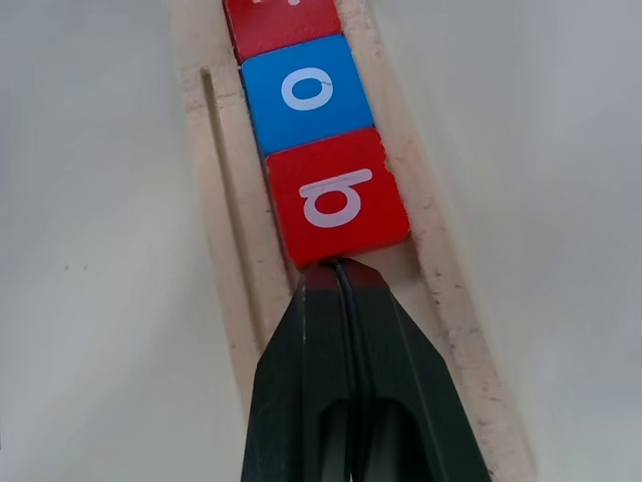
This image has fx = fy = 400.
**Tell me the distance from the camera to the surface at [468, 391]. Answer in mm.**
96 mm

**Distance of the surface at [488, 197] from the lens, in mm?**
112 mm

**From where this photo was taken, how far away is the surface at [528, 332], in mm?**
102 mm

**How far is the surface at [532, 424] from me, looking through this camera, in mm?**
97 mm

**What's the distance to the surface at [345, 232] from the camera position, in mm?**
96 mm

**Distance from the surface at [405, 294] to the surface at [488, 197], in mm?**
37 mm

